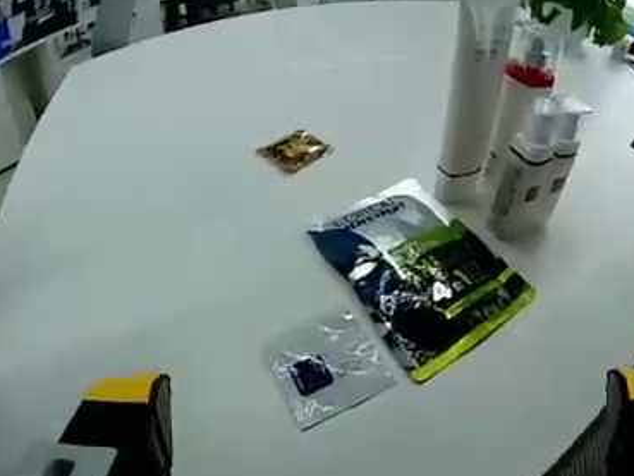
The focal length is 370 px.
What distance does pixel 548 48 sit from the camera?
0.217m

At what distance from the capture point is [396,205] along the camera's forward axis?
0.316 m

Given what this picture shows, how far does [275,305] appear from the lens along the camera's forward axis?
0.844 feet

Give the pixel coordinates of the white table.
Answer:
(174,198)

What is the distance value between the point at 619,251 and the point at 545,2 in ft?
2.846

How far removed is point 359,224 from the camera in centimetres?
30.2

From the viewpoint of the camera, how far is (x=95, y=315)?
0.839 ft

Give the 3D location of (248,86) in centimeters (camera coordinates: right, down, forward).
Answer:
(-11.5, -23.2, 53.0)

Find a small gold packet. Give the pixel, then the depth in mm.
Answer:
(291, 152), 389 mm

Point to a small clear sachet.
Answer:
[325, 373]

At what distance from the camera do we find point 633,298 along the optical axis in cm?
22.0

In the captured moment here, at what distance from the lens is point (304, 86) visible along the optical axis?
51.7 centimetres

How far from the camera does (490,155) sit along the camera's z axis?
0.986ft

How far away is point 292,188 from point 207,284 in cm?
12.8

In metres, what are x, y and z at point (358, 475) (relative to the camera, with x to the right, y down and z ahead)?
(0.016, 0.134, 0.173)

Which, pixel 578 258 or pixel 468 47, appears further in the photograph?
pixel 578 258

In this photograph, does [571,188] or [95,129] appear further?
[95,129]

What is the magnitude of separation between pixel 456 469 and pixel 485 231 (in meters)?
0.202

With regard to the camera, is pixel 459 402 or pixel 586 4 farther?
pixel 586 4

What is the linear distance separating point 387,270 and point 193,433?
180 millimetres
